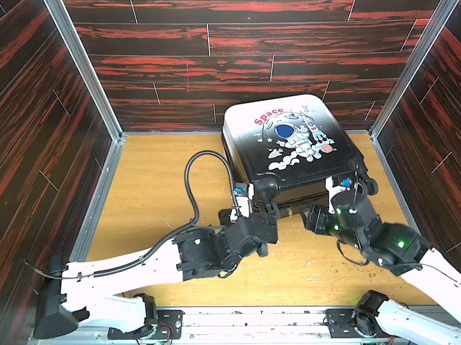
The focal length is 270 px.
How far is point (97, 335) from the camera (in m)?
0.733
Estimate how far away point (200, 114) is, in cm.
117.2
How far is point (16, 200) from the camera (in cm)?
69.3
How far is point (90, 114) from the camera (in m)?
1.077
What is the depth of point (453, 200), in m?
0.813
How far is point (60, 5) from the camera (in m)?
0.825
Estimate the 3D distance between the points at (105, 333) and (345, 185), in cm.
74.8
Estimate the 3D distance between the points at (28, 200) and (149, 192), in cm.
38.2
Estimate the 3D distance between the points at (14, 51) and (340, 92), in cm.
106.8
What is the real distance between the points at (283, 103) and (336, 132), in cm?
22.2
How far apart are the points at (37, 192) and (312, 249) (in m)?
0.857
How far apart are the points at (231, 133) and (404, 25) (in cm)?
67.4
